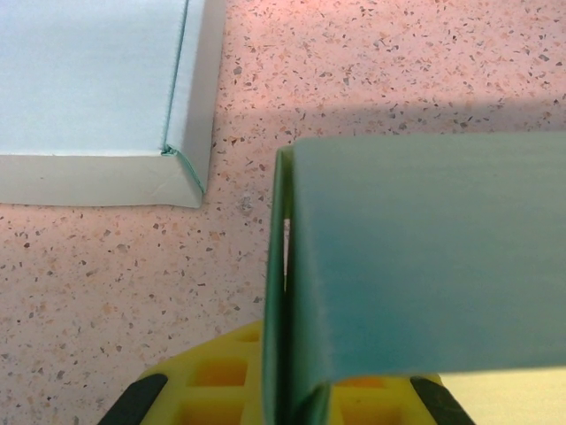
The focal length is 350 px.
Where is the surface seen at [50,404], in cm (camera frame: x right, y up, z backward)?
(-9.0, -7.5, -13.3)

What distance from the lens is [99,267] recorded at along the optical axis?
147mm

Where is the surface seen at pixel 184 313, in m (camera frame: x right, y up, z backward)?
(-0.040, -0.042, -0.141)

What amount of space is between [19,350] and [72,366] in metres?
0.024

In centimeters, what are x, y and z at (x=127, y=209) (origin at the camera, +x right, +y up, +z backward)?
(-7.0, 0.1, -15.4)

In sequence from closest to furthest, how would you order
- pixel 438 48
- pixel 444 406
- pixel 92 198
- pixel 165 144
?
pixel 444 406 → pixel 165 144 → pixel 92 198 → pixel 438 48

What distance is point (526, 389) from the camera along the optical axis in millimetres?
125

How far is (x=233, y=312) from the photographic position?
14.1 cm

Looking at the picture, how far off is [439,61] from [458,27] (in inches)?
0.98

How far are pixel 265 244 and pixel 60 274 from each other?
8.9 centimetres

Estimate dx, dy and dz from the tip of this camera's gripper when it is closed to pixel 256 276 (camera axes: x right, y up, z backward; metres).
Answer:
(-0.012, 0.007, -0.051)

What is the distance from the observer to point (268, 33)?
7.04 inches

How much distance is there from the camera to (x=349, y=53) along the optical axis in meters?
0.174

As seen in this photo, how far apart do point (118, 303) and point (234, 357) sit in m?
0.094

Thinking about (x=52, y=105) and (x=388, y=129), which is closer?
(x=52, y=105)

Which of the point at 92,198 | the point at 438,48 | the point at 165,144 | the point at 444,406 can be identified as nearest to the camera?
the point at 444,406

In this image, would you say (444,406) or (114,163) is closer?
(444,406)

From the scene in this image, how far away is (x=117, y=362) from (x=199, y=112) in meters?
0.104

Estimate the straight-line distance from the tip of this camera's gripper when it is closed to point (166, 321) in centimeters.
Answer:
6.9

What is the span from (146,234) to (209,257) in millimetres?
30

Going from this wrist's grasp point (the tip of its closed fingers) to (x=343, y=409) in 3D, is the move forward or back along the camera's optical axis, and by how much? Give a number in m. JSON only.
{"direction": "back", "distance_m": 0.036}

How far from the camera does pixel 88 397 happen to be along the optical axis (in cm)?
13.3

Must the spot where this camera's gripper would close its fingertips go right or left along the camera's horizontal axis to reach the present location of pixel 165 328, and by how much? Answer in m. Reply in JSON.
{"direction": "left", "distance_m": 0.049}

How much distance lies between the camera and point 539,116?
0.534 ft

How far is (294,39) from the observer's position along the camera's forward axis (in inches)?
6.99

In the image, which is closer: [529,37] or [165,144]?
[165,144]

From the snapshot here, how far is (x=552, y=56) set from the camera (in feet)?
0.564
